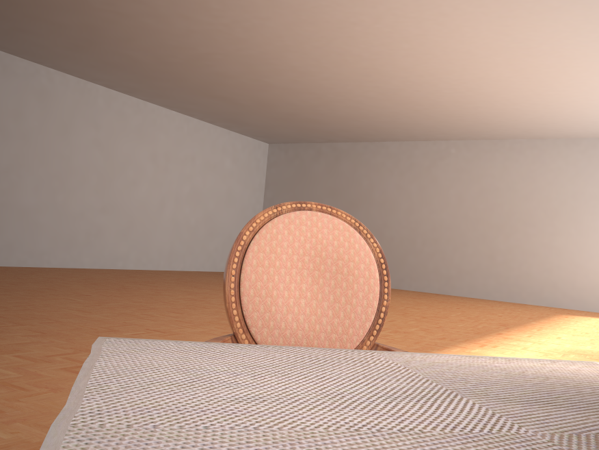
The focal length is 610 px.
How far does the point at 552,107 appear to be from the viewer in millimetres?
11790

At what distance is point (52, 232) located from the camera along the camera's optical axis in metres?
12.5

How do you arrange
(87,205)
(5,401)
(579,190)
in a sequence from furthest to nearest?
(579,190) → (87,205) → (5,401)

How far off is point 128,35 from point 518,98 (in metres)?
7.09

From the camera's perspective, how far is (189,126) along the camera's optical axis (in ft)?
51.9

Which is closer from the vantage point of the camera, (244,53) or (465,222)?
(244,53)

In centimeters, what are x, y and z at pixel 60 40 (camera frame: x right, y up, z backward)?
(-406, 313, -1038)

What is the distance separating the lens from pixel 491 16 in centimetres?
781

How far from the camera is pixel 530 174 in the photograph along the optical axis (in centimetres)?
1473

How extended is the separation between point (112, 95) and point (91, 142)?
1.22 meters

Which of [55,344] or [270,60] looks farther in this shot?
[270,60]

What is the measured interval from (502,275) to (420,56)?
23.8 ft

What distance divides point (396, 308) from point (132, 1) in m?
6.07

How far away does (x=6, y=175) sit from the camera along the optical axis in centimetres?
1156

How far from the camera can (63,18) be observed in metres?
9.33

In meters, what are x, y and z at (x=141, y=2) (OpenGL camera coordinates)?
(-2.17, 3.05, -8.39)

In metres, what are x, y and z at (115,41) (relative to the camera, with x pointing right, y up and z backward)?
(-3.07, 3.05, -10.19)

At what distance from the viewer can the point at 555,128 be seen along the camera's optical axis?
1349cm

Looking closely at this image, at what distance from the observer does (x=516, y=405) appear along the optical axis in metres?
0.61

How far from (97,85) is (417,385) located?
13.8 metres

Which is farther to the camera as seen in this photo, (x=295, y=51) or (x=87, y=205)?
(x=87, y=205)

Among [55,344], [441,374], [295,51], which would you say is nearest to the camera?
[441,374]

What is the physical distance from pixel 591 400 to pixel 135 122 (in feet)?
47.3
